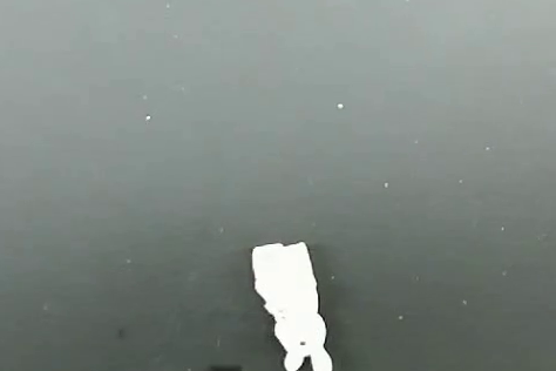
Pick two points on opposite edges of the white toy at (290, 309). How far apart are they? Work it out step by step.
Physical size ≈ 8.4 cm
Endpoints: (277, 243), (302, 364)
Size in pixels = √((302 − 277)² + (364 − 243)²) = 124 px
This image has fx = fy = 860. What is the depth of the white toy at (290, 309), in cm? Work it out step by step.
Depth = focal length × physical size ÷ size in pixels = 860 × 8.4 ÷ 124 = 58.3 cm
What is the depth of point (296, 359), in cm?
59.9
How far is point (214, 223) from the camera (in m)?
0.568
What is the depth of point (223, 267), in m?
0.579
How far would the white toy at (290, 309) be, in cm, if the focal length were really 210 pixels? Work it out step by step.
Depth = focal length × physical size ÷ size in pixels = 210 × 8.4 ÷ 124 = 14.2 cm
